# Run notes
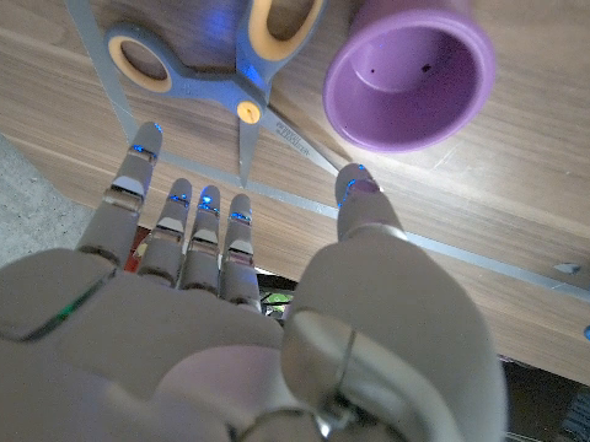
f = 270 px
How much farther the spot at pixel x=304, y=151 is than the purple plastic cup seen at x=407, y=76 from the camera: 0.08 meters.
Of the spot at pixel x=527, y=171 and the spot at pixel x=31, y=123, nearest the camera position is the spot at pixel x=527, y=171.
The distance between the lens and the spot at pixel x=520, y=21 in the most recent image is 0.13 meters.
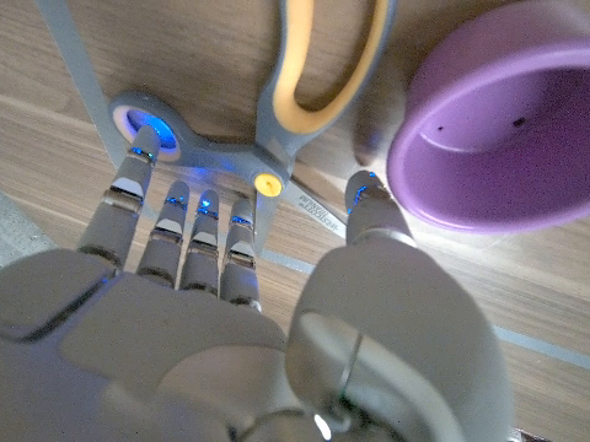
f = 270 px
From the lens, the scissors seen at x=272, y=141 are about 0.15 meters away.
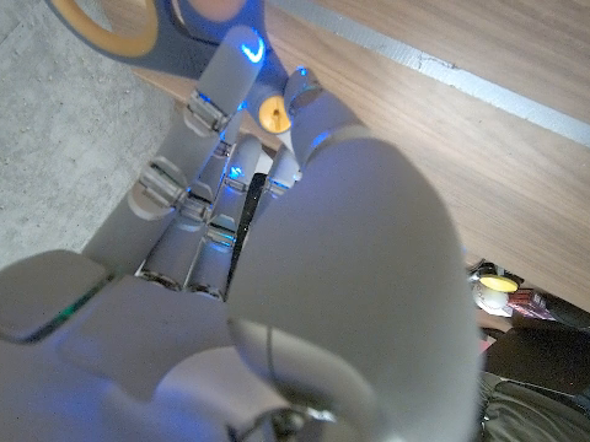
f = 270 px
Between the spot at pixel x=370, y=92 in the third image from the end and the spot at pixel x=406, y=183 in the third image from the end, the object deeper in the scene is the spot at pixel x=406, y=183 in the third image from the end.
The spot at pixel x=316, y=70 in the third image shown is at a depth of 0.35 meters.
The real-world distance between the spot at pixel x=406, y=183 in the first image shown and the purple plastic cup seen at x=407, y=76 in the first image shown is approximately 0.10 meters.
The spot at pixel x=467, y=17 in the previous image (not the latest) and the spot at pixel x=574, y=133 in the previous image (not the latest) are 0.05 meters apart.
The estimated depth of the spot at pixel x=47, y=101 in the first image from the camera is 0.24 meters.
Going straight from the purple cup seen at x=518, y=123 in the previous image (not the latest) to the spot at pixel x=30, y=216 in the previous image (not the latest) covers 0.52 meters.
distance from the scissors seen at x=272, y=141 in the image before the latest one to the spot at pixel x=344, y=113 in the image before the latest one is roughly 0.04 meters
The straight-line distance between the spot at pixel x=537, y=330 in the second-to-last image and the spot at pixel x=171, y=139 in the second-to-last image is 0.31 meters.
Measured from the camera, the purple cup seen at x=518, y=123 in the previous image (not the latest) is 0.12 meters away.
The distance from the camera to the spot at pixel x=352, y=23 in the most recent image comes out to 0.29 meters.
